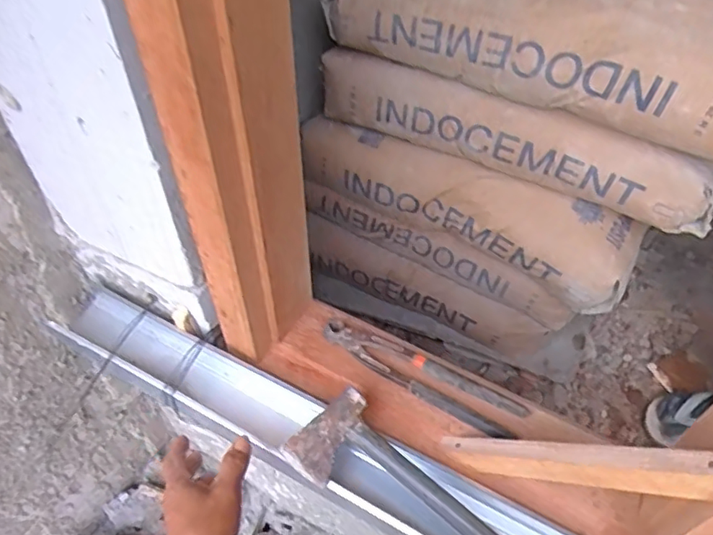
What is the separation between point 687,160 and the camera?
72.7cm

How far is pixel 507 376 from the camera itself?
1.155 metres

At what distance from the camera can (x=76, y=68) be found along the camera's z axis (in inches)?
17.33

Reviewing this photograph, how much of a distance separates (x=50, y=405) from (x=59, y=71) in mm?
499

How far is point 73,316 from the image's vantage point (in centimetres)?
73.2

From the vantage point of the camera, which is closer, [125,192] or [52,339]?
[125,192]

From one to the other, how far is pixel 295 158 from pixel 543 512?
0.398m

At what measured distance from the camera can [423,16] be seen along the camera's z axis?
737 millimetres

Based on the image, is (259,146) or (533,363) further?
(533,363)

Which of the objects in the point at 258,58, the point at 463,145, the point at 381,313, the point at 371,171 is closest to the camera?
the point at 258,58

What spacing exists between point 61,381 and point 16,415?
0.230ft

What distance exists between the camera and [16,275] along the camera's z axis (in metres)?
0.645

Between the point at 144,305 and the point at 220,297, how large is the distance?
16.2 cm

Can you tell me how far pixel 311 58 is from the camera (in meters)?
1.034

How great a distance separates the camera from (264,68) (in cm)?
41.2

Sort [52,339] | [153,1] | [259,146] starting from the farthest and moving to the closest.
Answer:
[52,339] → [259,146] → [153,1]

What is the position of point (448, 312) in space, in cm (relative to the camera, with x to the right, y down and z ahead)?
(17.2, 8.4, 108.7)

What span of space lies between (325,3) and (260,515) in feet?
2.808

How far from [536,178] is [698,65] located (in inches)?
9.26

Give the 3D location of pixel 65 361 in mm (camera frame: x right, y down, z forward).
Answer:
(-397, 128, 764)

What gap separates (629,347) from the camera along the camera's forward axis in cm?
122.8

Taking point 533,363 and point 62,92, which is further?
point 533,363

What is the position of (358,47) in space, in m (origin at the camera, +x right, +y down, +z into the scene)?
(0.002, -0.310, 0.812)
